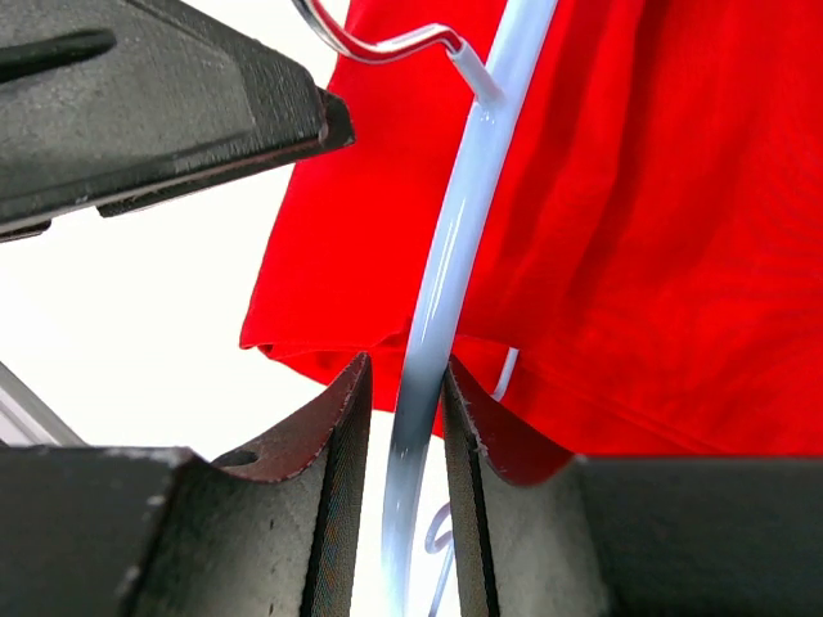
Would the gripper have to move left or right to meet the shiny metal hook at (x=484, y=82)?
right
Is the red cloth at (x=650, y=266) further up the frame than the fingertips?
yes
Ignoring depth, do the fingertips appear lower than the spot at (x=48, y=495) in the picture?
no
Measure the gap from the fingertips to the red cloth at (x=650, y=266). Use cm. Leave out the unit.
10.2
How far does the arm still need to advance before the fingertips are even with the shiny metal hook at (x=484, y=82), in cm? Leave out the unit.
2.6
